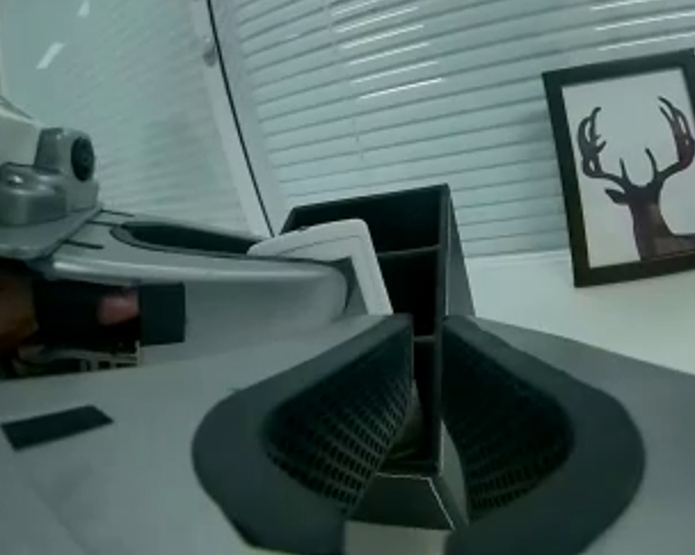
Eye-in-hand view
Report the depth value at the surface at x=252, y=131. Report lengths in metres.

0.450 m.

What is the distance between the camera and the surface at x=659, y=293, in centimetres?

24.3 cm.

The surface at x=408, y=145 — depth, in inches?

14.8 in.

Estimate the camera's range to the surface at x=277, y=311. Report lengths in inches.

5.0 in.

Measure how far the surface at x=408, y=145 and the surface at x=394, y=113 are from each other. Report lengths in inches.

1.6 in.

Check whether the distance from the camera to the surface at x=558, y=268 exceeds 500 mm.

No.

